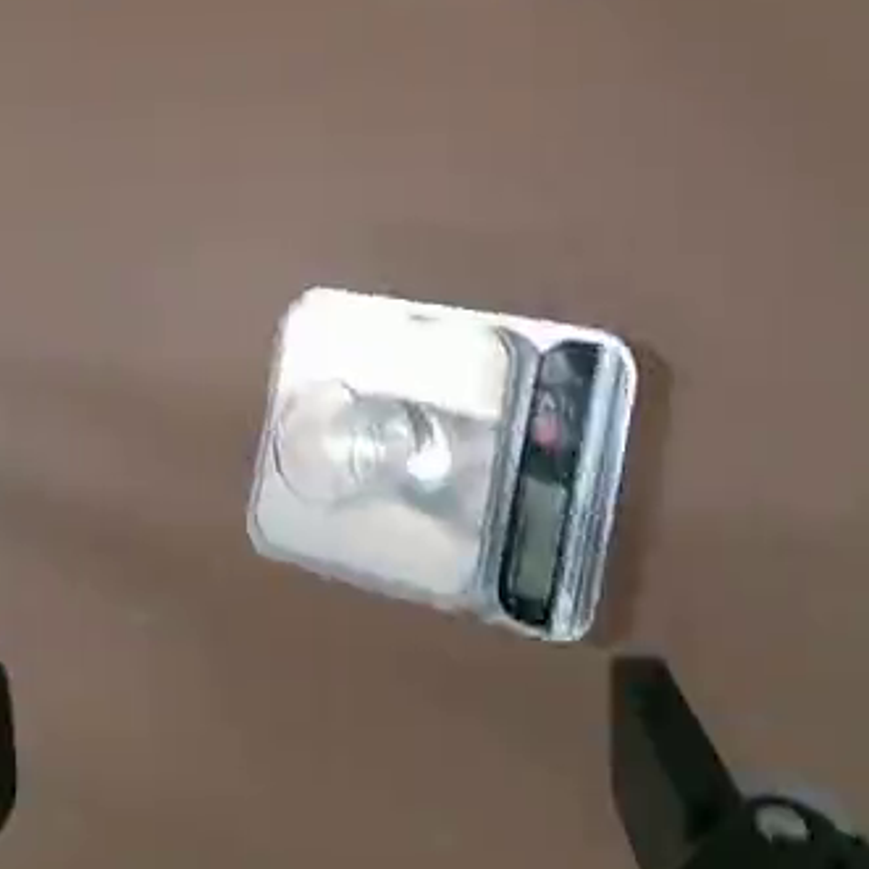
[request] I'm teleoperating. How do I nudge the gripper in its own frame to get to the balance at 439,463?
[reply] Right 3.9 centimetres, down 6.2 centimetres, forward 34.5 centimetres
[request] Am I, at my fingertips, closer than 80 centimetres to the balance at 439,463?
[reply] Yes
